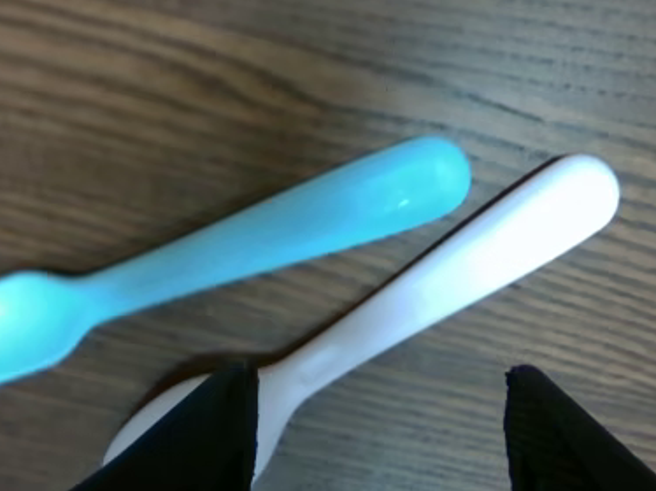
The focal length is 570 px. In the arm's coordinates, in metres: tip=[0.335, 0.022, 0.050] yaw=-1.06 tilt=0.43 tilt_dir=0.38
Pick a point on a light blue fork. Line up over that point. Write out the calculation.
Light blue fork: pixel (16, 323)
Going straight down, the gripper lands at: (369, 304)
Offset right in the image ~ -0.090 m
Offset up in the image ~ -0.005 m
Image right, in the arm's axes = (cos(yaw), sin(yaw)) = (cos(-1.06), sin(-1.06)) = (0.489, -0.872)
Image up, in the arm's axes = (-sin(yaw), cos(yaw)) = (0.872, 0.489)
Move = offset right * image right + offset up * image up = -0.090 * (0.489, -0.872) + (-0.005) * (0.872, 0.489) = (-0.048, 0.076) m
Goal = tip + move = (0.335, 0.022) + (-0.048, 0.076) = (0.287, 0.098) m
Length of the move = sqrt((-0.048)**2 + 0.076**2) = 0.090 m
Lined up before moving (within 0.02 m)? 0.090 >= 0.02, so no
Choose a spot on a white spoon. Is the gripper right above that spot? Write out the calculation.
White spoon: pixel (556, 209)
Going straight down, the gripper lands at: (369, 304)
Offset right in the image ~ 0.049 m
Offset up in the image ~ 0.025 m
Image right, in the arm's axes = (cos(yaw), sin(yaw)) = (cos(-1.06), sin(-1.06)) = (0.489, -0.872)
Image up, in the arm's axes = (-sin(yaw), cos(yaw)) = (0.872, 0.489)
Move = offset right * image right + offset up * image up = 0.049 * (0.489, -0.872) + 0.025 * (0.872, 0.489) = (0.046, -0.031) m
Goal = tip + move = (0.335, 0.022) + (0.046, -0.031) = (0.381, -0.009) m
Length of the move = sqrt(0.046**2 + (-0.031)**2) = 0.055 m
Lined up (within 0.02 m)? 0.055 >= 0.02, so no
